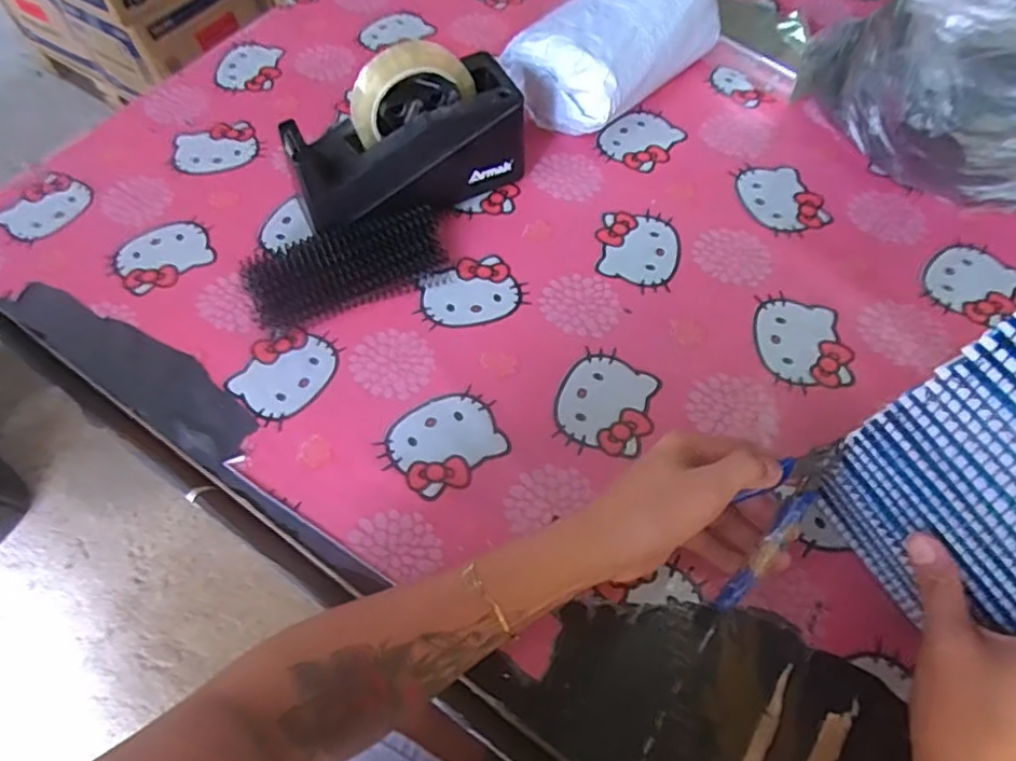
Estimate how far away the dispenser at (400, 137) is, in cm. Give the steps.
Endpoints: (292, 171), (520, 92)
Real size ≈ 20.5 cm
Size in the image = sqrt((520 - 292)^2 + (171 - 92)^2) = 241 px
Focal length ≈ 640 px
Depth = focal length * real size / size in the image = 640 * 20.5 / 241 = 54.4 cm
